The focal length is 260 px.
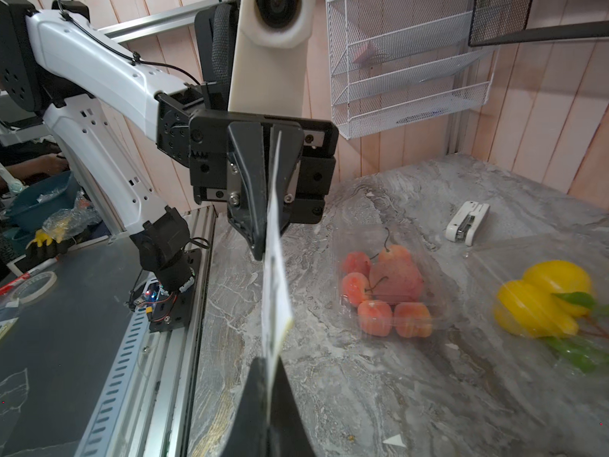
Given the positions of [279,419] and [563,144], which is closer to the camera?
[279,419]

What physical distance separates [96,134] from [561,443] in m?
0.612

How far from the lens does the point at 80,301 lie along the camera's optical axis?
1.596 feet

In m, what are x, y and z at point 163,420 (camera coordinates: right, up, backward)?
(-0.178, -0.225, -0.301)

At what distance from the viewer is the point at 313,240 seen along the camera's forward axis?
0.552 meters

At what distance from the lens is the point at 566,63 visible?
0.548 metres

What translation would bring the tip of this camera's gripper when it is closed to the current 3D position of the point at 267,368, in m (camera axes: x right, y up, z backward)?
(0.001, 0.006, 0.010)

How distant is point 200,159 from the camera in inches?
6.61

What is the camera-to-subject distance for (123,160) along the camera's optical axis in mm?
356

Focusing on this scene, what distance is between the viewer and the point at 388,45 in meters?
0.559

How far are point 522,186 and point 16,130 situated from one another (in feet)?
4.092

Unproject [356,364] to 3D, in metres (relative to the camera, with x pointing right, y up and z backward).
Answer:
(0.062, -0.160, -0.337)

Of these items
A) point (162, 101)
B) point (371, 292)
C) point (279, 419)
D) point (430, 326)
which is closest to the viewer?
point (279, 419)

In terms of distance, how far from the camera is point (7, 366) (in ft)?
1.240

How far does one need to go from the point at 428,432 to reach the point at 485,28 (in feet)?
2.132

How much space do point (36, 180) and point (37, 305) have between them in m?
0.521

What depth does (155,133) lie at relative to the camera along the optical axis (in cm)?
25.0

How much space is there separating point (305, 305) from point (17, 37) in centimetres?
48.6

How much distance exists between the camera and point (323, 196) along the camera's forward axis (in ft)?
0.604

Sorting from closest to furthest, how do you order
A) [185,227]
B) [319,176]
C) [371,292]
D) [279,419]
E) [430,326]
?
1. [279,419]
2. [319,176]
3. [430,326]
4. [371,292]
5. [185,227]

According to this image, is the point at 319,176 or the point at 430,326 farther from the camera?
the point at 430,326

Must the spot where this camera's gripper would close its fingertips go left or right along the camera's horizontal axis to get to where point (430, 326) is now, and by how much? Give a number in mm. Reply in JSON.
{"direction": "right", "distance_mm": 162}

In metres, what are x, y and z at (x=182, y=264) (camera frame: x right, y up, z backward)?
(-0.231, -0.063, -0.451)

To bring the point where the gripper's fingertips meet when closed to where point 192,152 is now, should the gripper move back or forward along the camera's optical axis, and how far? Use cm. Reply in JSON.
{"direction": "forward", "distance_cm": 6.8}

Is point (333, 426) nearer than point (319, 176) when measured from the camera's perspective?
No

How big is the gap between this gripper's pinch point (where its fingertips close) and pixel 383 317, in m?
0.278

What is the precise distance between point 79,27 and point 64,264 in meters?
0.618
